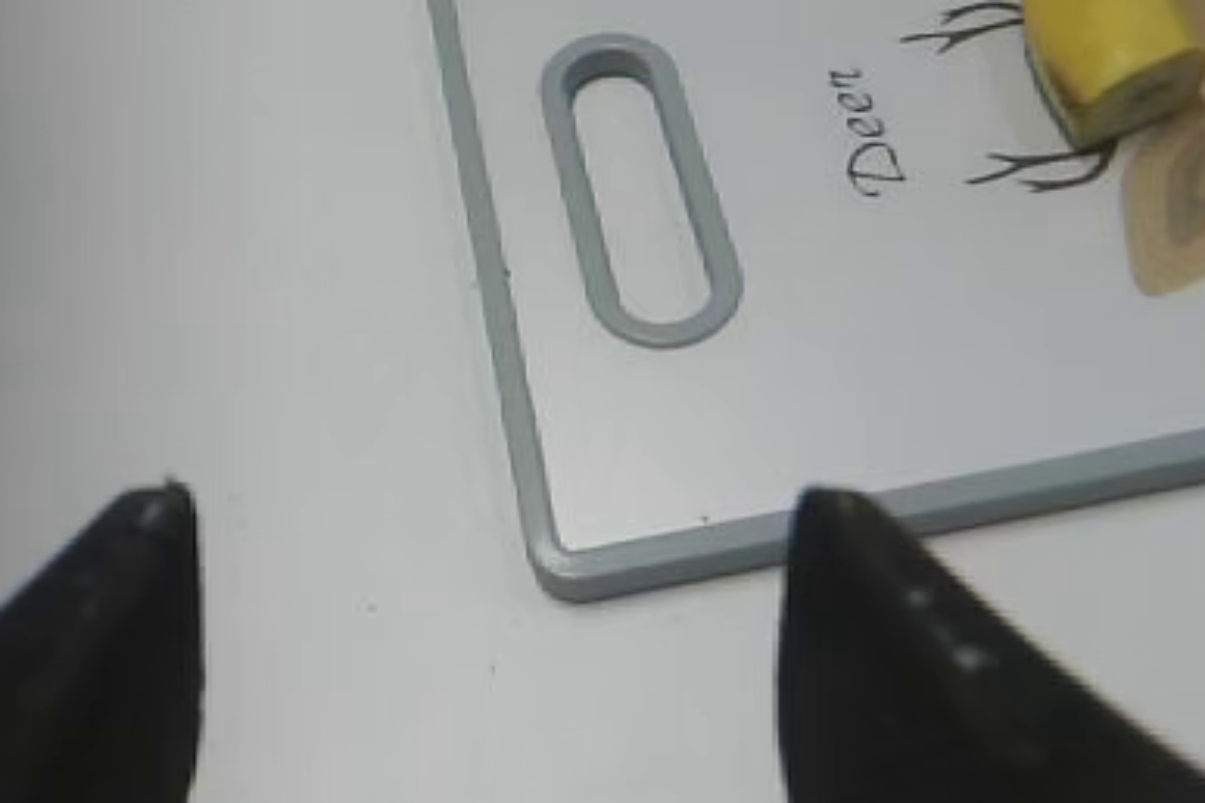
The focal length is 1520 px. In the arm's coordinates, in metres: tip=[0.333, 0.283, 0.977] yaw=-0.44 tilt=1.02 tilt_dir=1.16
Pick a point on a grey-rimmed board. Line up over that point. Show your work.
Grey-rimmed board: at (904, 322)
Going straight down, the gripper lands: below the image
Offset right in the image ~ 0.094 m
Offset up in the image ~ 0.156 m
Image right, in the arm's axes = (cos(yaw), sin(yaw)) = (cos(-0.44), sin(-0.44)) = (0.905, -0.426)
Image up, in the arm's axes = (-sin(yaw), cos(yaw)) = (0.426, 0.905)
Move = offset right * image right + offset up * image up = 0.094 * (0.905, -0.426) + 0.156 * (0.426, 0.905) = (0.152, 0.101) m
Goal = tip + move = (0.333, 0.283) + (0.152, 0.101) = (0.485, 0.384) m
Length of the move = sqrt(0.152**2 + 0.101**2) = 0.182 m
Lined up before the move (within 0.02 m)? 0.182 >= 0.02, so no
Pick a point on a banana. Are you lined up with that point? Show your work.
Banana: at (1119, 63)
Going straight down, the gripper lands: below the image
Offset right in the image ~ 0.150 m
Offset up in the image ~ 0.212 m
Image right, in the arm's axes = (cos(yaw), sin(yaw)) = (cos(-0.44), sin(-0.44)) = (0.905, -0.426)
Image up, in the arm's axes = (-sin(yaw), cos(yaw)) = (0.426, 0.905)
Move = offset right * image right + offset up * image up = 0.150 * (0.905, -0.426) + 0.212 * (0.426, 0.905) = (0.226, 0.128) m
Goal = tip + move = (0.333, 0.283) + (0.226, 0.128) = (0.559, 0.411) m
Length of the move = sqrt(0.226**2 + 0.128**2) = 0.260 m
Lined up (within 0.02 m)? 0.260 >= 0.02, so no
